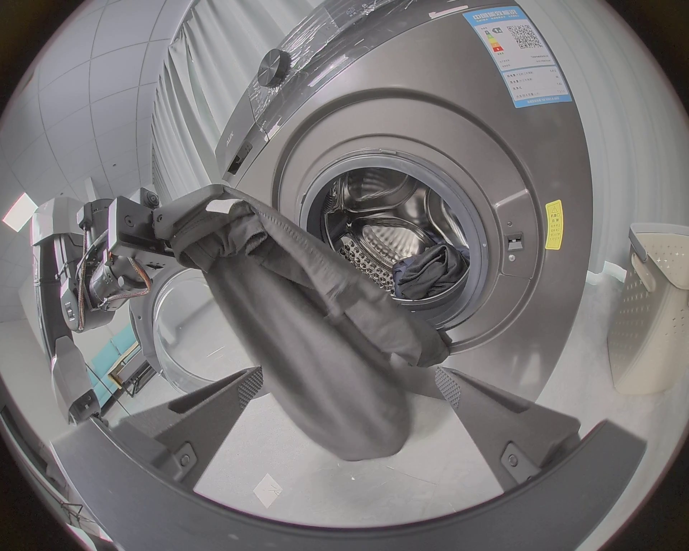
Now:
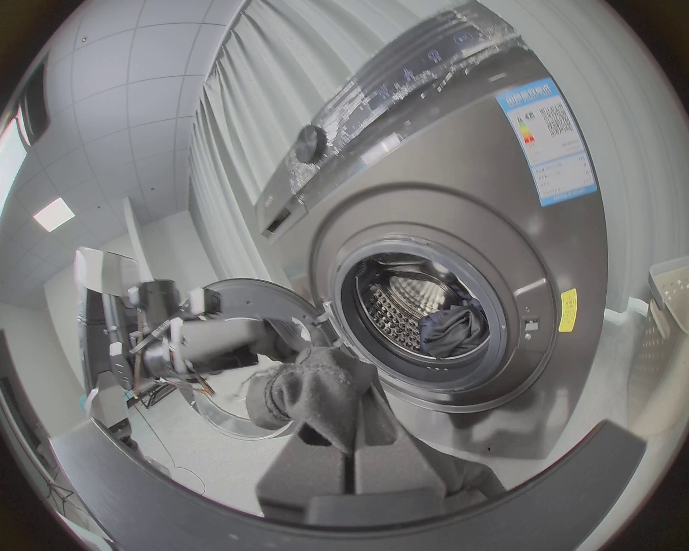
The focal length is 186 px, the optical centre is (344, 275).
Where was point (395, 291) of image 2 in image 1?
[368, 242]
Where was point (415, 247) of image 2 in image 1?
[385, 159]
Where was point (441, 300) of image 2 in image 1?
[416, 250]
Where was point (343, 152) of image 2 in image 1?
[307, 68]
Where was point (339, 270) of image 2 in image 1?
[304, 201]
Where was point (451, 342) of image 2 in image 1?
[427, 280]
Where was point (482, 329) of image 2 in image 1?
[460, 265]
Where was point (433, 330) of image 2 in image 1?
[408, 271]
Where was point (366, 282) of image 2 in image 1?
[337, 230]
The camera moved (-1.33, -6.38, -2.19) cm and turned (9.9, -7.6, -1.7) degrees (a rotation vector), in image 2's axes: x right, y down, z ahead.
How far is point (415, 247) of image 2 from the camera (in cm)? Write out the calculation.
Same point in image 1: (385, 159)
Lens distortion: too large to triangulate
Depth by eye ≈ 22.9 cm
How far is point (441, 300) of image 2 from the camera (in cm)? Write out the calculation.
Same point in image 1: (416, 250)
Lens distortion: too large to triangulate
Depth by eye ≈ 54.5 cm
